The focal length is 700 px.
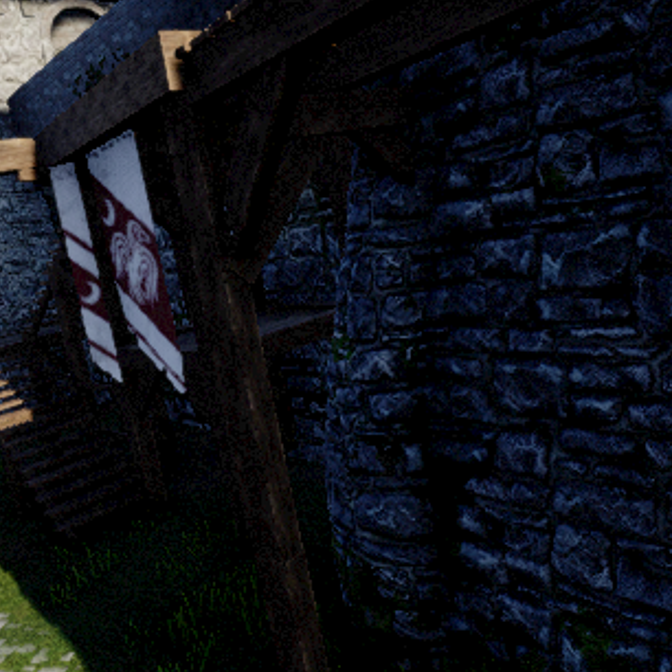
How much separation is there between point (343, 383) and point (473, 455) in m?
1.53

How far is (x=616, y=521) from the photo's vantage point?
18.1 feet

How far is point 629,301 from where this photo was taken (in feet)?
17.7

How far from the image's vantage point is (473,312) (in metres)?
6.32

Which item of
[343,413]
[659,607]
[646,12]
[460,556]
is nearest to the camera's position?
[646,12]

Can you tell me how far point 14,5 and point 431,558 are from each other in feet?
71.8

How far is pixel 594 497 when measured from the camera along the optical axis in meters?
5.61

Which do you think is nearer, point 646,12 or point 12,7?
point 646,12

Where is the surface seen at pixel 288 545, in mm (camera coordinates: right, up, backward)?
(-413, -1682, -5851)

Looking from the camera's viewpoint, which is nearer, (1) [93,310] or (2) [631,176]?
(2) [631,176]

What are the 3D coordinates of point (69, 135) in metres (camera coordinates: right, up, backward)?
(-2.74, 2.07, -6.83)

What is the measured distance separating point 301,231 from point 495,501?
7706 mm

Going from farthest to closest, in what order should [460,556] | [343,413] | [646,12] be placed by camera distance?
[343,413], [460,556], [646,12]

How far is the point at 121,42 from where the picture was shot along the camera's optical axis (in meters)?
14.9

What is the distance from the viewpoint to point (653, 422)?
5233 millimetres

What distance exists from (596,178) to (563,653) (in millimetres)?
3740

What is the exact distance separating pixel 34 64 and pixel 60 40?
5.98 ft

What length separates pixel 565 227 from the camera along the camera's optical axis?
5.70 meters

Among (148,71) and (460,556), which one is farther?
(460,556)

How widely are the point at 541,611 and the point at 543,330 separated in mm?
2294

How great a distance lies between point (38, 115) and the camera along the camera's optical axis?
1915 centimetres

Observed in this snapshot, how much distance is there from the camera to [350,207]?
7.26m

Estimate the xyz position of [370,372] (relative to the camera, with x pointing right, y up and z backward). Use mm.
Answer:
(299, -326, -6938)
